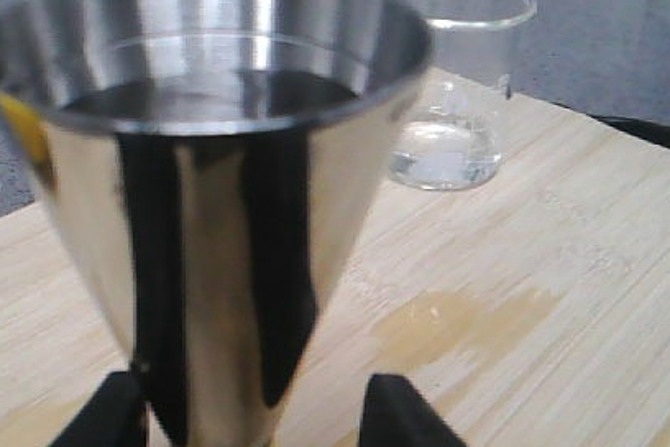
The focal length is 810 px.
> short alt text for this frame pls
Metal cup and glass beaker on wood
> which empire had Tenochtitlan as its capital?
Tenochtitlan was the capital of the Aztec Empire.
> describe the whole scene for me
A shiny, cone-shaped metal cup is close to the camera above a light wooden board, with dark gripper fingers at the bottom edge. Behind it, a clear glass beaker holds a little clear liquid. There's a darker, wet-looking patch on the wood, and the background is grey.
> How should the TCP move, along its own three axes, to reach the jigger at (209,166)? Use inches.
Head 0.2 inches to the left, 2.0 inches up and 1.4 inches back.
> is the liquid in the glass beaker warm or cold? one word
Unknown
